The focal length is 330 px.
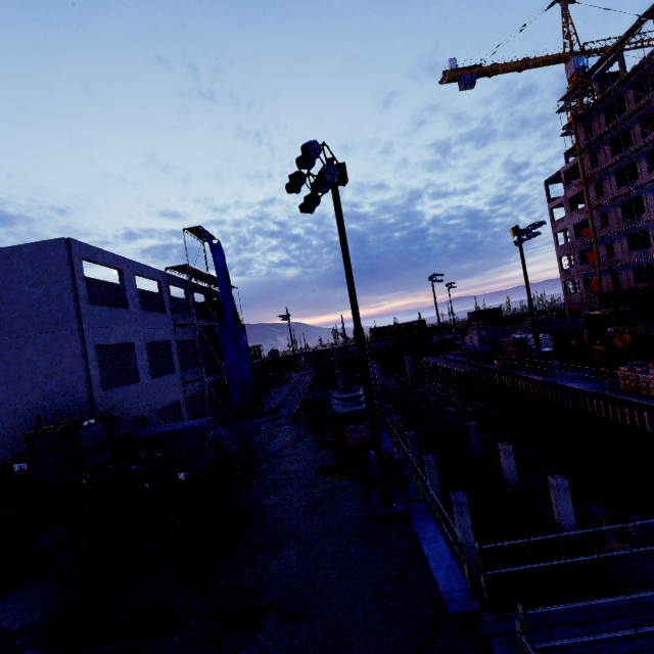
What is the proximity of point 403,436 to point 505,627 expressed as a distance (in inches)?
1021

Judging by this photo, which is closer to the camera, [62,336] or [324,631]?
[324,631]

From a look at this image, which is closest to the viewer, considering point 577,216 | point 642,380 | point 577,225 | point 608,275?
point 642,380

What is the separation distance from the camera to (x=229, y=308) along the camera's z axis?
94.5ft

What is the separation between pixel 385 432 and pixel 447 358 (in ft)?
94.5

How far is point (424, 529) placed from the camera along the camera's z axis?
9.03 meters

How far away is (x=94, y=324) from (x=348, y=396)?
13.9m

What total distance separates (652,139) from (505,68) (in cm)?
3662

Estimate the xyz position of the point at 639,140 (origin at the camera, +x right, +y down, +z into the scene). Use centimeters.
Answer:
(3544, -2117, 3712)

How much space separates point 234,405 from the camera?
26953 mm

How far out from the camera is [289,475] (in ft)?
47.1

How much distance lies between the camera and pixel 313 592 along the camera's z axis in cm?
751

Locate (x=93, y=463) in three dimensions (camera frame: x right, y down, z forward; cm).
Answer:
(-775, 453, 1086)

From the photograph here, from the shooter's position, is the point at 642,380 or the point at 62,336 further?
the point at 642,380

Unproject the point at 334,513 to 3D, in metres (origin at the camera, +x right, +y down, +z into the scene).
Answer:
(0.25, 6.10, 10.69)

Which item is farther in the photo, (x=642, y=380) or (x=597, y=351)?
(x=597, y=351)

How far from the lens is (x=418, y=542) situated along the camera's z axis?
28.3ft

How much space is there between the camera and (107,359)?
2130cm

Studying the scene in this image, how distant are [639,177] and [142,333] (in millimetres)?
53421

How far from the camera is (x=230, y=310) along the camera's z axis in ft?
94.7

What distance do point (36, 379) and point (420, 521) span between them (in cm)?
1633

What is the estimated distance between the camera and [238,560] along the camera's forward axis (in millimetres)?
9117

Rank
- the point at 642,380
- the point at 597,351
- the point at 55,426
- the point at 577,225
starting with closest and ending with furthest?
the point at 55,426 → the point at 642,380 → the point at 597,351 → the point at 577,225
